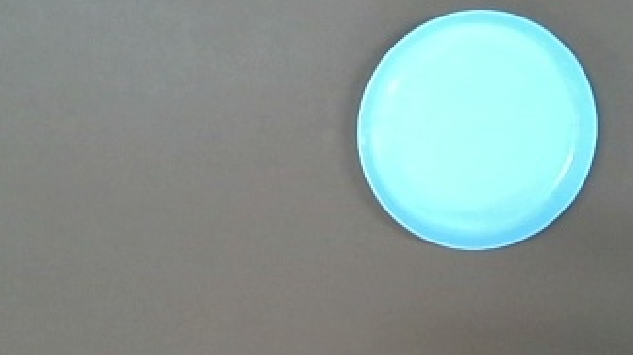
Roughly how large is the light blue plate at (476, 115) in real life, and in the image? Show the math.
Real span ≈ 18.6 cm
Edge pixels: (477, 10), (477, 249)
Span in pixels = 249 − 10 = 239 px
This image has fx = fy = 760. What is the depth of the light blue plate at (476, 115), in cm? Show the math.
Distance = focal length × real span ÷ span in pixels = 760 × 18.6 ÷ 239 = 59.1 cm
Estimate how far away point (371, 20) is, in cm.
59.4
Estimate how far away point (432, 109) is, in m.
0.597
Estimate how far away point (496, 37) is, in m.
0.580
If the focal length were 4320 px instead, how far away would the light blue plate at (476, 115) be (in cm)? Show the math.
Distance = focal length × real span ÷ span in pixels = 4320 × 18.6 ÷ 239 = 336.2 cm
